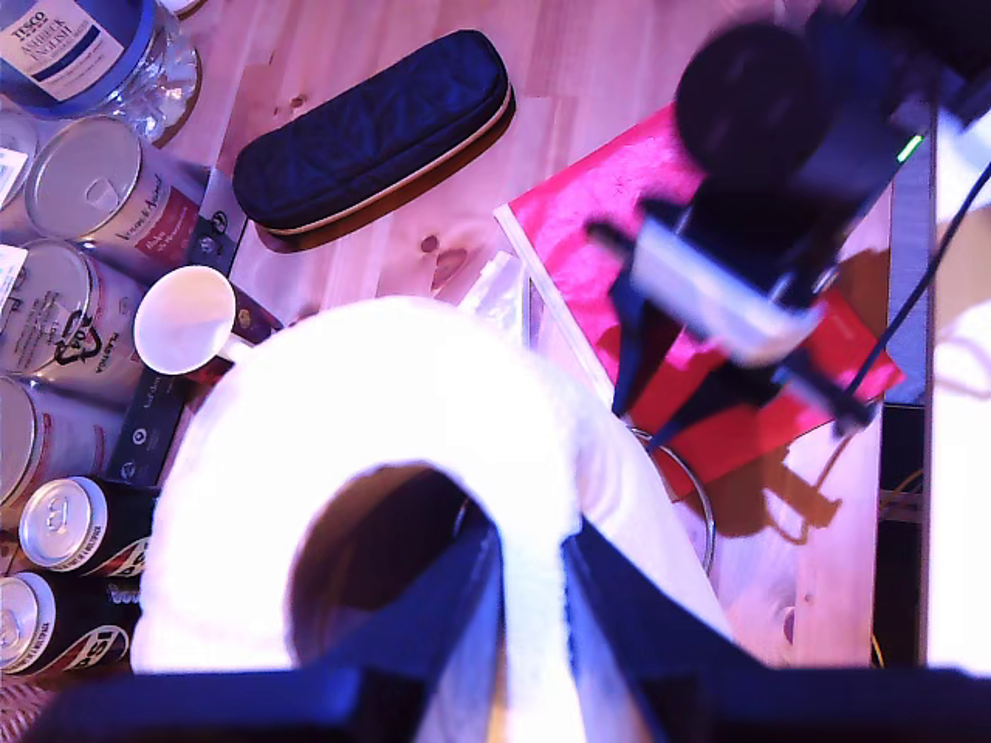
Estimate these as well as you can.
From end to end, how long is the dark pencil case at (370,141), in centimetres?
Roughly 23.0 centimeters.
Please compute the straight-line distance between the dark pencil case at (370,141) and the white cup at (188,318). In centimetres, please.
Roughly 19.0 centimeters.
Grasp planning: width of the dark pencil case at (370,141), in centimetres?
Roughly 8.7 centimeters.
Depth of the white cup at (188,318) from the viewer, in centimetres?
Roughly 50.7 centimeters.
